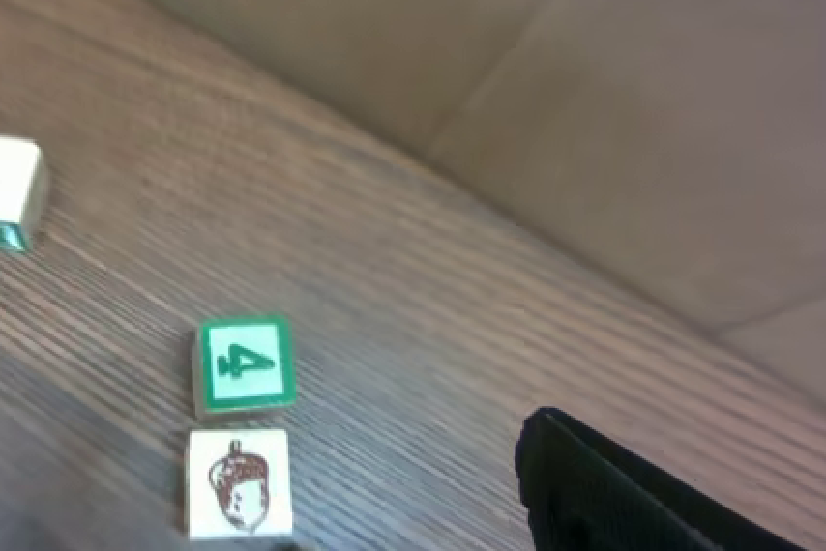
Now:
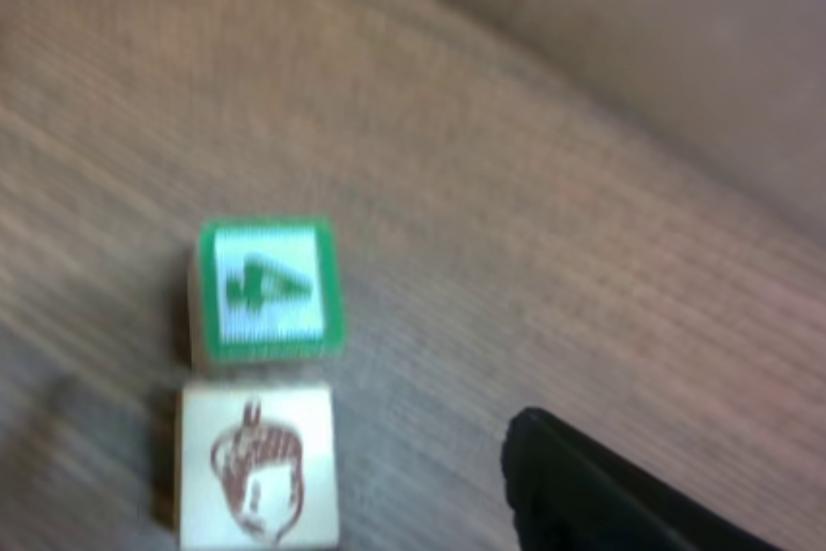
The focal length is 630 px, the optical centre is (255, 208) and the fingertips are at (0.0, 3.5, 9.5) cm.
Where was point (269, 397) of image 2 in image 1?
[247, 435]
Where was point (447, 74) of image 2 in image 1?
[381, 194]
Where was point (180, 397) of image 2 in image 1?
[188, 437]
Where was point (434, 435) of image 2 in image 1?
[368, 460]
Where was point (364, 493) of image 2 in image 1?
[316, 503]
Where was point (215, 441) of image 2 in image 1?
[211, 465]
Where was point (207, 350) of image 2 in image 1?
[205, 405]
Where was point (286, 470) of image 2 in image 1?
[257, 483]
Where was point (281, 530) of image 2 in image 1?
[255, 523]
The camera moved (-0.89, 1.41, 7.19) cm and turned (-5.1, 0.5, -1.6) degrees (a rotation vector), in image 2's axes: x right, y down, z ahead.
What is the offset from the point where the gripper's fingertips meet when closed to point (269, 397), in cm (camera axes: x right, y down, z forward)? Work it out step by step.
In image 1: (247, 435)
Lens distortion: small
With the camera's turn undone = (247, 435) rotated by (5.1, -0.5, 1.6) degrees = (236, 373)
Parallax in x = 236 − 269 = -33 px
Pixels from centre = 236 − 255 = -19 px
Depth = (focal length × move right − pixels from centre × move ahead) ÷ parallax = (630 × (-0.89) − (-19) × 7.19) ÷ (-33) = (-560.7 − (-136.61)) ÷ (-33) = -424.09 ÷ (-33) = 12.9 cm
Right of the camera = (x − centre x) × depth ÷ focal length = (269 − 255) × 12.9 ÷ 630 = 0.3 cm
Down from the camera = (y − centre y) × depth ÷ focal length = (397 − 208) × 12.9 ÷ 630 = 3.9 cm
From the fingertips = (right, down, depth) − fingertips = (0.3, 3.9, 12.9) − (0.0, 3.5, 9.5) = (0.3, 0.4, 3.4) cm
Between the fingers? no
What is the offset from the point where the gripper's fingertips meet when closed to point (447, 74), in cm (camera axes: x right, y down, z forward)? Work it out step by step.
In image 1: (381, 194)
Lens distortion: small
With the camera's turn undone = (381, 194) rotated by (5.1, -0.5, 1.6) degrees = (377, 141)
Parallax in x = 377 − 447 = -70 px
Pixels from centre = 377 − 255 = 122 px
Depth = (focal length × move right − pixels from centre × move ahead) ÷ parallax = (630 × (-0.89) − 122 × 7.19) ÷ (-70) = (-560.7 − 877.18) ÷ (-70) = -1437.88 ÷ (-70) = 20.5 cm
Right of the camera = (x − centre x) × depth ÷ focal length = (447 − 255) × 20.5 ÷ 630 = 6.2 cm
Down from the camera = (y − centre y) × depth ÷ focal length = (74 − 208) × 20.5 ÷ 630 = -4.4 cm
From the fingertips = (right, down, depth) − fingertips = (6.2, -4.4, 20.5) − (0.0, 3.5, 9.5) = (6.2, -7.9, 11.0) cm
Between the fingers? no
